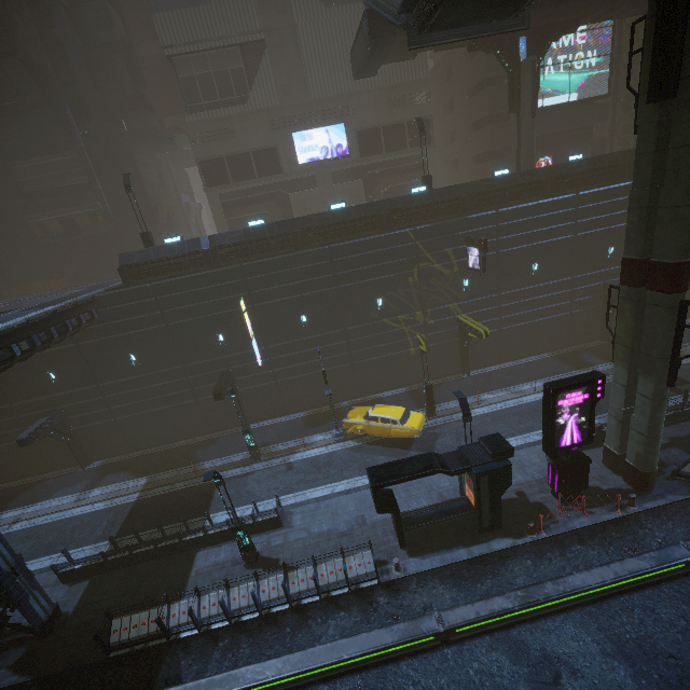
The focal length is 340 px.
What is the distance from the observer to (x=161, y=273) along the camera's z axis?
23.0 m

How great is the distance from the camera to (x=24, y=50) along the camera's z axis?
26672 millimetres

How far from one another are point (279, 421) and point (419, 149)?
30532mm

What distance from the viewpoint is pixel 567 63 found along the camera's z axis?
101 ft

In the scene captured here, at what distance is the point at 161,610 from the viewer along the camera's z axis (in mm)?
13281

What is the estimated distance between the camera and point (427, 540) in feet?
49.6

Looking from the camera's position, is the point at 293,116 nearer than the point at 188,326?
No

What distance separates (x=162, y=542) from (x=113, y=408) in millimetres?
12174

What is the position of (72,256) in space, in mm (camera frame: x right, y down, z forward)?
(-27247, -8903, 34531)

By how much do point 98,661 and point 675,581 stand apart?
21980 millimetres

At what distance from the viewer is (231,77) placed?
32.2m

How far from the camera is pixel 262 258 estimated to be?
2336 cm

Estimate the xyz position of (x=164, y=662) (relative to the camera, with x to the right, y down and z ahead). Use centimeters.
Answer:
(-689, 1212, 1316)

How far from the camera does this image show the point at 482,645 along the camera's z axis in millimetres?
12234

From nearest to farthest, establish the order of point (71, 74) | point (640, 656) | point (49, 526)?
1. point (640, 656)
2. point (49, 526)
3. point (71, 74)

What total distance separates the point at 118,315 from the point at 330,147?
995 inches

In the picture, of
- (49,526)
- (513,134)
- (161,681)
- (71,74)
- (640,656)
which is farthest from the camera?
(71,74)

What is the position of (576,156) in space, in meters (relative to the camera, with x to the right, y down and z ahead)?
(17.19, -13.98, 25.64)

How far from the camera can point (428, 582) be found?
13.9 metres

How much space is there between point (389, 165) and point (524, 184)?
1604cm

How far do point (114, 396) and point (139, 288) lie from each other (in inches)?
326

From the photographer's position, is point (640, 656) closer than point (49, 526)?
Yes

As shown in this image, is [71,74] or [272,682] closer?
[272,682]
